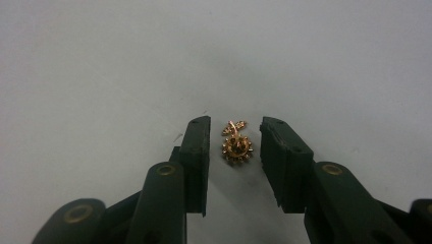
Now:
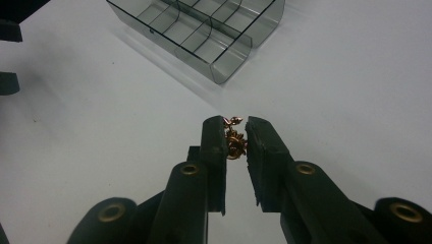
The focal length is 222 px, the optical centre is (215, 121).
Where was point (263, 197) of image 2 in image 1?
on the gripper
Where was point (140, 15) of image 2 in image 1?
out of view
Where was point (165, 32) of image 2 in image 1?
out of view
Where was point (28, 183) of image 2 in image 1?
out of view
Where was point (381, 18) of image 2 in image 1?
out of view
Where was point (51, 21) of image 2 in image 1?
out of view
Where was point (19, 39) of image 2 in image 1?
out of view
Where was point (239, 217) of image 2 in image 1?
[143, 10]
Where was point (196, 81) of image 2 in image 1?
out of view
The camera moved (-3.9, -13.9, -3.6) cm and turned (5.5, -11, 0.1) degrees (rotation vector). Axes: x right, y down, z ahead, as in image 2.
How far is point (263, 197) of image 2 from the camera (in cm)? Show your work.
In image 1: it moves with the camera, so can't triangulate
Estimated depth ~ 7.7 cm
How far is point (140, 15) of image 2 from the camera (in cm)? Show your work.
In image 1: out of view, so can't triangulate
Estimated depth ~ 32.1 cm
